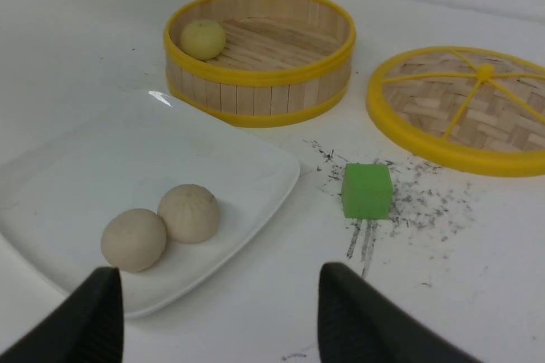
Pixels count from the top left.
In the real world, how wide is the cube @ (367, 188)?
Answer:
It's about 42 millimeters across.
